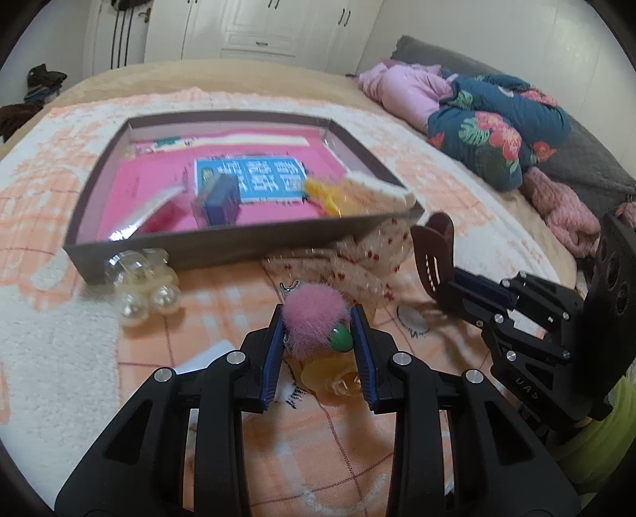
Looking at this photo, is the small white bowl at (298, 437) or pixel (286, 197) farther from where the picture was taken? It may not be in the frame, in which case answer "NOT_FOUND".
NOT_FOUND
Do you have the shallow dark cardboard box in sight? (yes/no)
yes
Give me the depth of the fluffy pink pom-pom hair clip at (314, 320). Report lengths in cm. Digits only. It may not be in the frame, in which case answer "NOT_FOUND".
10.2
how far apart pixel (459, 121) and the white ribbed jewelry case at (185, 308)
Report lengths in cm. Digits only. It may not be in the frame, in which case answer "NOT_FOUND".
NOT_FOUND
